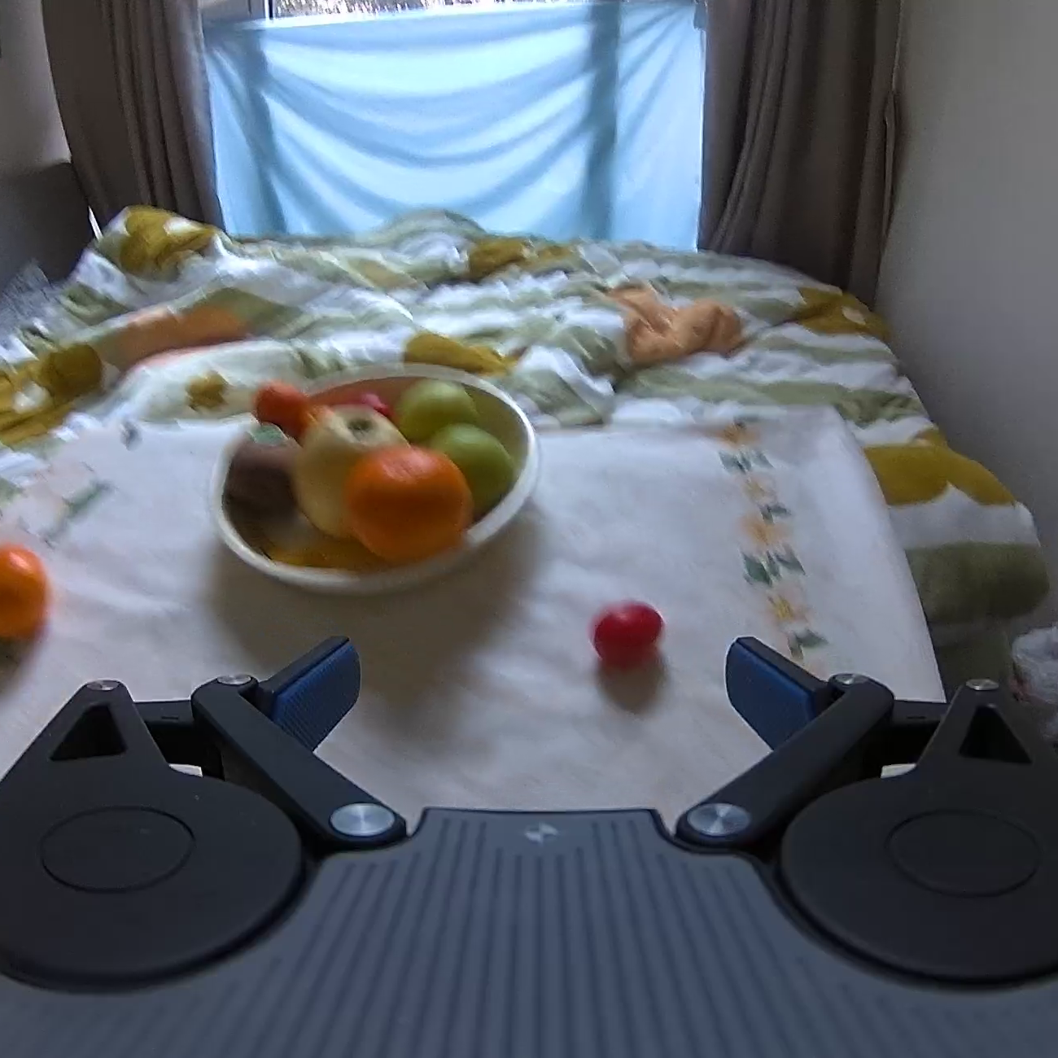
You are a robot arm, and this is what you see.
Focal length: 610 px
Operator: The red fruit at x=628, y=633: how wide?
Robot: 3.2 centimeters.
Operator: Need the farther of the red fruit at x=628, y=633 and the bowl at x=514, y=505 from the camera.
Robot: The bowl.
Operator: What is the Euclidean distance between the bowl at x=514, y=505 and the red fruit at x=628, y=633?
Robot: 8.9 centimeters.
